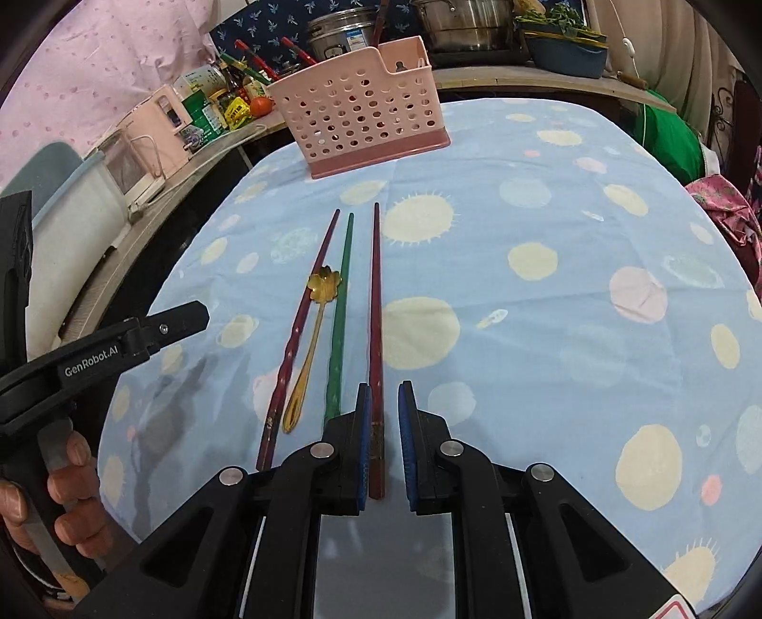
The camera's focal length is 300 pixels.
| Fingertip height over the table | 24 mm |
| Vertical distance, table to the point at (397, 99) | 71 mm |
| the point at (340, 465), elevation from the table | 67 mm |
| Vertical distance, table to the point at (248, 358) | 0 mm |
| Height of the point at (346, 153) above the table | 20 mm |
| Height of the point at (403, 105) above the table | 62 mm |
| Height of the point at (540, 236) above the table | 0 mm |
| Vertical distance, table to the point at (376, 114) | 59 mm |
